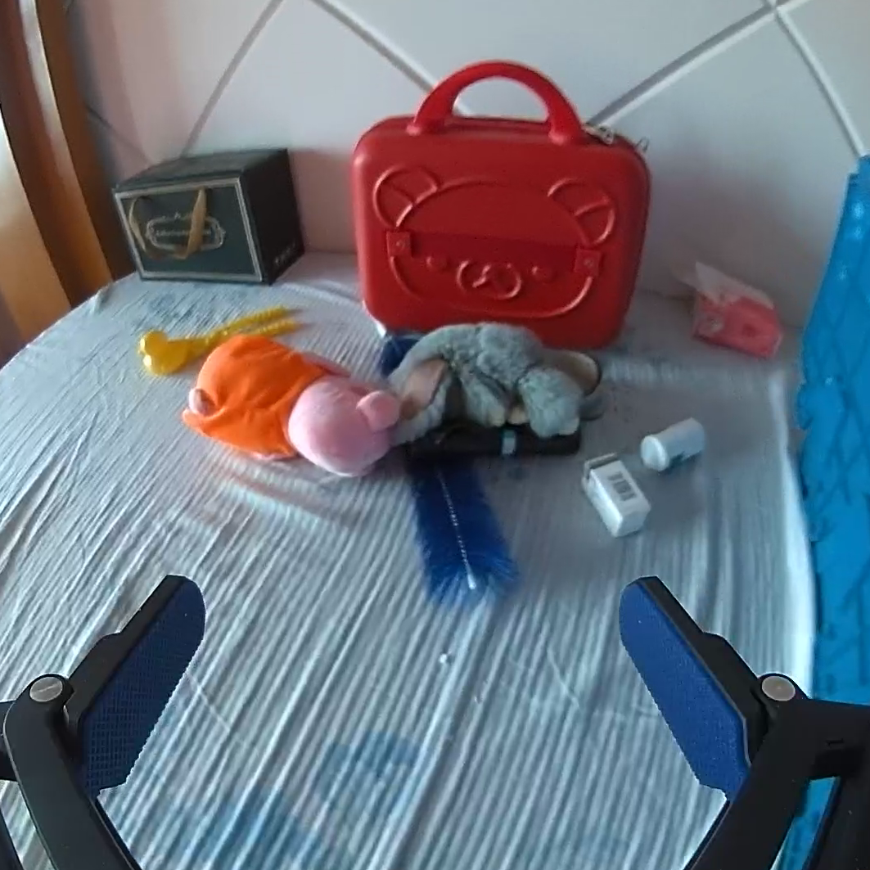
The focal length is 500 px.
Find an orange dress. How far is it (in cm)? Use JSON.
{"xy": [251, 381], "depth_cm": 39.4}
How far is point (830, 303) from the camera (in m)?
0.294
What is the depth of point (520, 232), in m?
0.429
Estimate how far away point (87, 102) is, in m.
0.623
